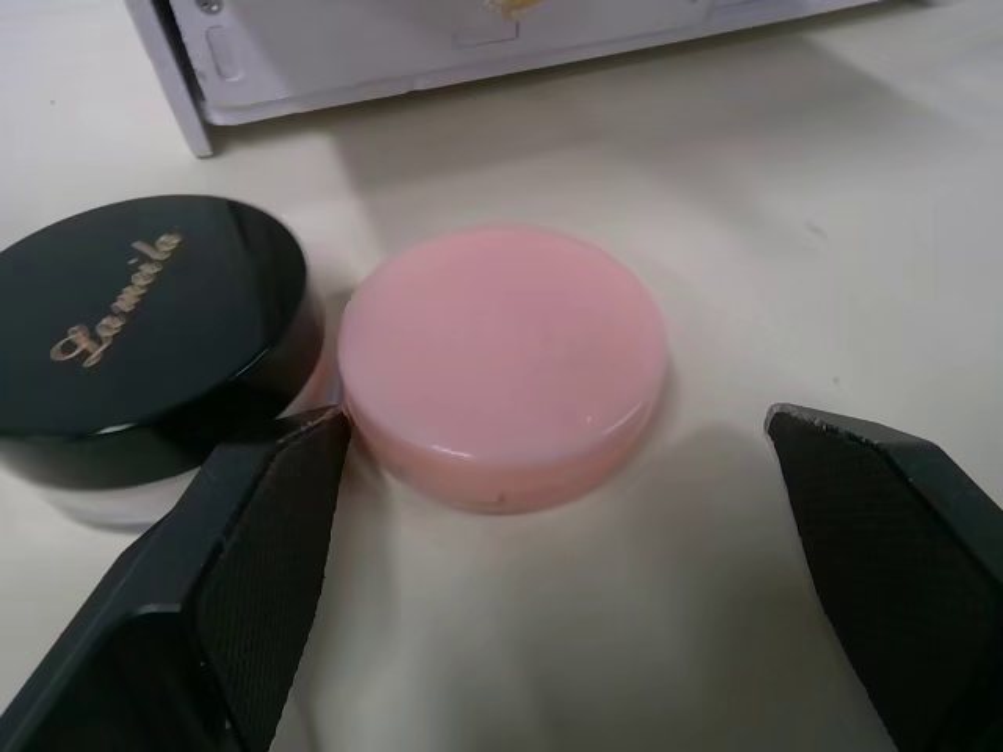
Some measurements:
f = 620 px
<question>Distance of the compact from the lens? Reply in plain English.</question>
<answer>Approximately 0.088 m.</answer>
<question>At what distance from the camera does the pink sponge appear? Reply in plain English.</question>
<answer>Estimated at 0.092 m.</answer>
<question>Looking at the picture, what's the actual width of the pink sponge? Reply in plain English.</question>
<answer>I'd put it at 0.049 m.</answer>
